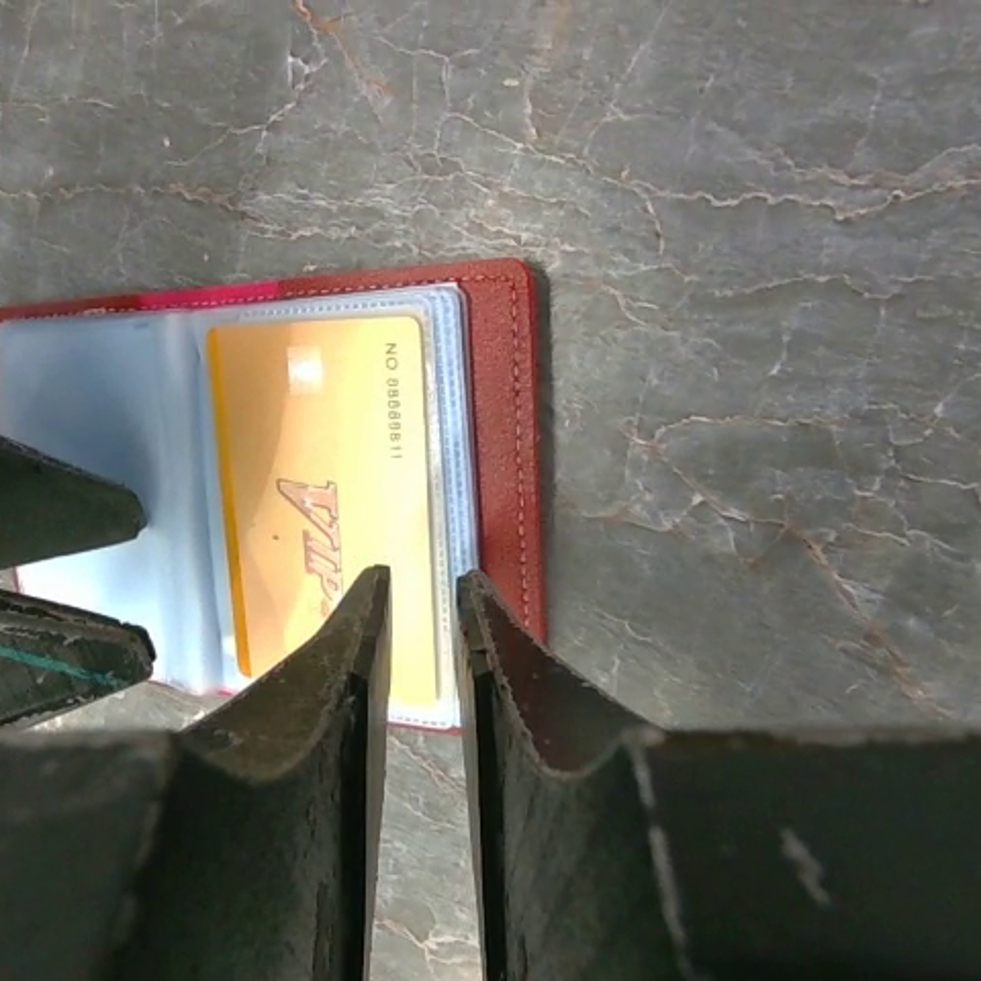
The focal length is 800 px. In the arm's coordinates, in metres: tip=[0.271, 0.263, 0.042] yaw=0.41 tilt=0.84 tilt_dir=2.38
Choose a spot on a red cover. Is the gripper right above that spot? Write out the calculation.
Red cover: at (497, 287)
Going straight down, the gripper lands at: (463, 563)
Error right in the picture ≈ 0.007 m
Error up in the picture ≈ 0.057 m
Picture right, in the arm's axes = (cos(yaw), sin(yaw)) = (cos(0.41), sin(0.41)) = (0.917, 0.399)
Picture up, in the arm's axes = (-sin(yaw), cos(yaw)) = (-0.399, 0.917)
Move = error right × picture right + error up × picture up = 0.007 × (0.917, 0.399) + 0.057 × (-0.399, 0.917) = (-0.016, 0.055) m
New position = tip + move = (0.271, 0.263) + (-0.016, 0.055) = (0.255, 0.318) m
Distance to move = √((-0.016)² + 0.055²) = 0.057 m
Lined up (within 0.02 m)? 0.057 ≥ 0.02, so no
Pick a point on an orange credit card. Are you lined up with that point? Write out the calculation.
Orange credit card: at (319, 399)
Going straight down, the gripper lands at: (463, 563)
Error right in the picture ≈ -0.033 m
Error up in the picture ≈ 0.035 m
Picture right, in the arm's axes = (cos(yaw), sin(yaw)) = (cos(0.41), sin(0.41)) = (0.917, 0.399)
Picture up, in the arm's axes = (-sin(yaw), cos(yaw)) = (-0.399, 0.917)
Move = error right × picture right + error up × picture up = -0.033 × (0.917, 0.399) + 0.035 × (-0.399, 0.917) = (-0.044, 0.019) m
New position = tip + move = (0.271, 0.263) + (-0.044, 0.019) = (0.227, 0.282) m
Distance to move = √((-0.044)² + 0.019²) = 0.048 m
Lined up (within 0.02 m)? 0.048 ≥ 0.02, so no
